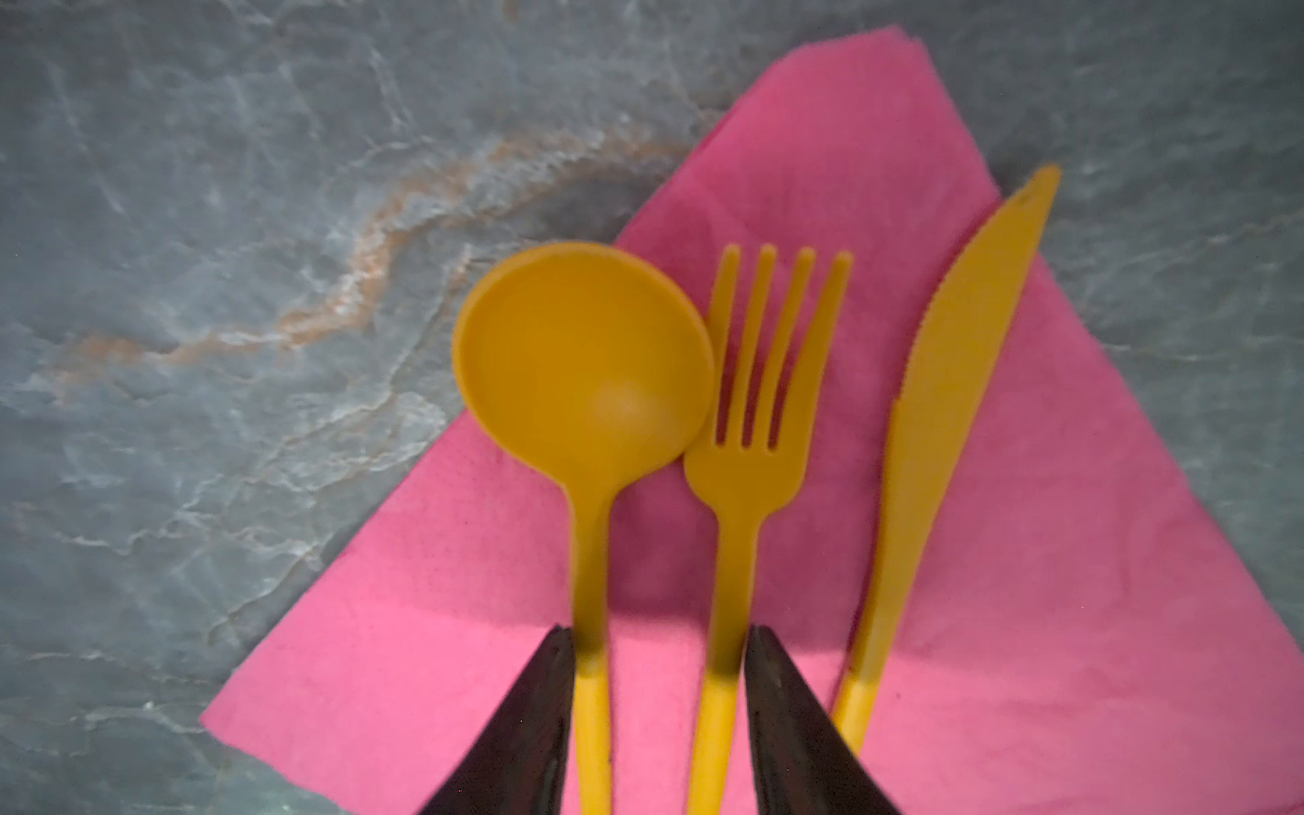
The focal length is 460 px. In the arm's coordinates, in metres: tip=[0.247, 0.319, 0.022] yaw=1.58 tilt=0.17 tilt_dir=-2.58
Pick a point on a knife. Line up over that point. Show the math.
Knife: at (971, 310)
Spot straight below the gripper: (657, 626)
Error right in the picture ≈ 0.051 m
Error up in the picture ≈ 0.066 m
Picture right, in the arm's axes = (cos(yaw), sin(yaw)) = (cos(1.58), sin(1.58)) = (-0.009, 1.000)
Picture up, in the arm's axes = (-sin(yaw), cos(yaw)) = (-1.000, -0.009)
Move = error right * picture right + error up * picture up = 0.051 * (-0.009, 1.000) + 0.066 * (-1.000, -0.009) = (-0.066, 0.050) m
Target = tip + move = (0.247, 0.319) + (-0.066, 0.050) = (0.181, 0.369) m
Length of the move = sqrt((-0.066)^2 + 0.050^2) = 0.083 m
Already lined up (within 0.02 m)? 0.083 >= 0.02, so no
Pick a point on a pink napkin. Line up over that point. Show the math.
Pink napkin: at (1093, 680)
Spot straight below the gripper: (657, 626)
Error right in the picture ≈ 0.093 m
Error up in the picture ≈ -0.008 m
Picture right, in the arm's axes = (cos(yaw), sin(yaw)) = (cos(1.58), sin(1.58)) = (-0.009, 1.000)
Picture up, in the arm's axes = (-sin(yaw), cos(yaw)) = (-1.000, -0.009)
Move = error right * picture right + error up * picture up = 0.093 * (-0.009, 1.000) + (-0.008) * (-1.000, -0.009) = (0.007, 0.093) m
Target = tip + move = (0.247, 0.319) + (0.007, 0.093) = (0.254, 0.412) m
Length of the move = sqrt(0.007^2 + 0.093^2) = 0.093 m
Already lined up (within 0.02 m)? 0.093 >= 0.02, so no
